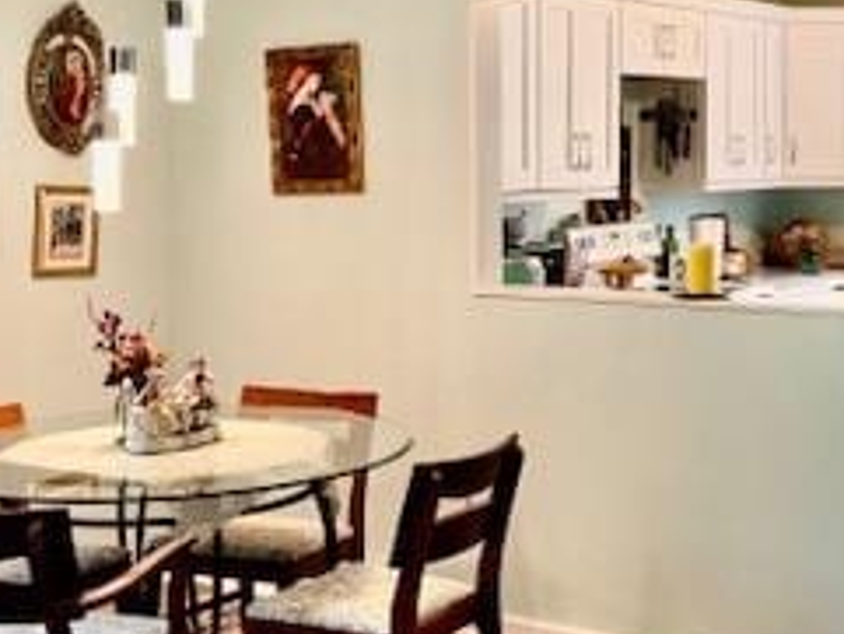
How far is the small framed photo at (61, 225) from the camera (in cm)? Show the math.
Opposite edges: (65, 184), (65, 278)
True size: about 31.2 cm
Size in pixels = 278 - 184 = 94 px
Focal length: about 1500 px
Distance from the camera = focal length * true size / size in pixels = 1500 * 31.2 / 94 = 497.9 cm
